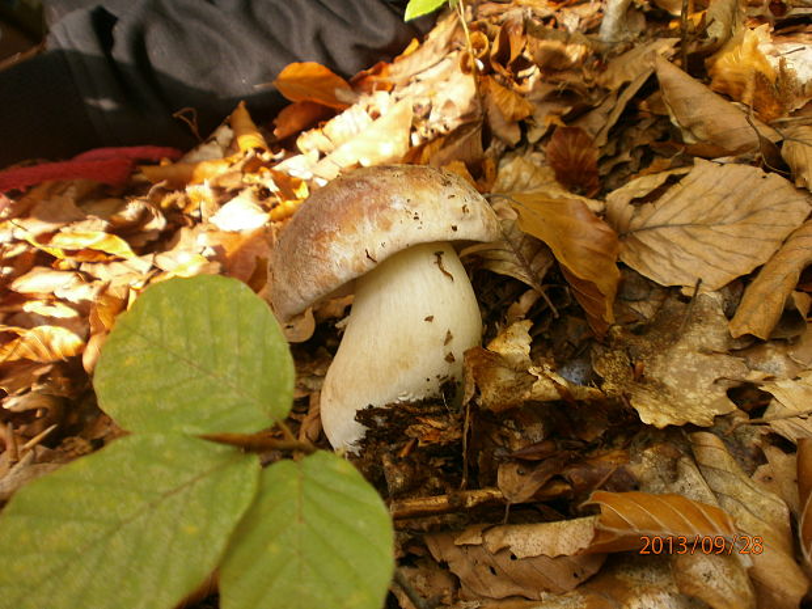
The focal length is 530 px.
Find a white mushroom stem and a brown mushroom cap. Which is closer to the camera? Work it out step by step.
White mushroom stem: pixel (400, 338), depth ≈ 18.9 cm
Brown mushroom cap: pixel (369, 228), depth ≈ 16.9 cm
Depths: 16.9 < 18.9
Answer: brown mushroom cap
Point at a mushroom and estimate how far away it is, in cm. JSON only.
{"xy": [388, 283], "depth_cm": 19.4}
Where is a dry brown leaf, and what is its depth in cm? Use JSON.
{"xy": [710, 224], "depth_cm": 19.5}
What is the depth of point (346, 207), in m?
0.173
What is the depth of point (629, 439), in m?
0.166
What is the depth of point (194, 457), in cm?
9.5
